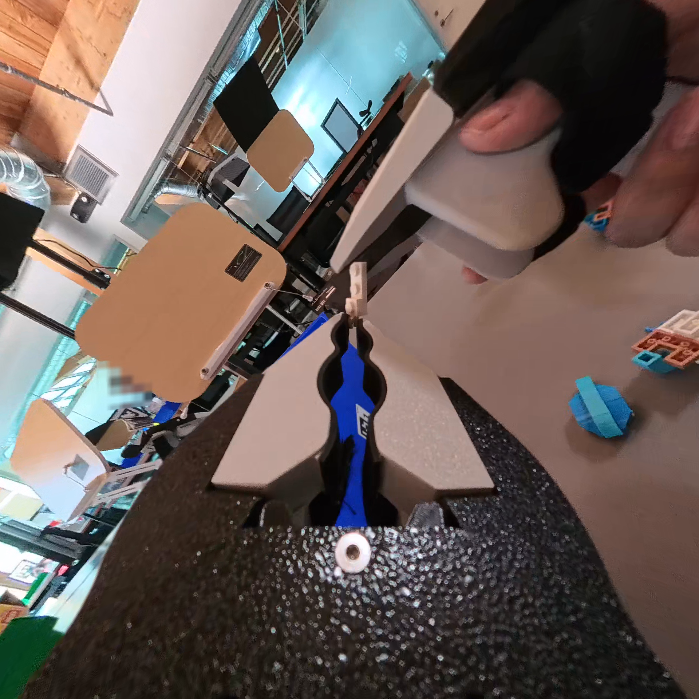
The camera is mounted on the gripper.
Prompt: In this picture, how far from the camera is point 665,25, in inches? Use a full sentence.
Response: Looking through the camera, point 665,25 is about 2.9 inches away.

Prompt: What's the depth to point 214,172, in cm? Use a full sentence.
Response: In camera coordinates, point 214,172 has a depth of 146.6 centimetres.

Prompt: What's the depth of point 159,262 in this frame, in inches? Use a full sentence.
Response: From the lens, point 159,262 is about 21.0 inches away.

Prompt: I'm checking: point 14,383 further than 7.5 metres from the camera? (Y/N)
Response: N.

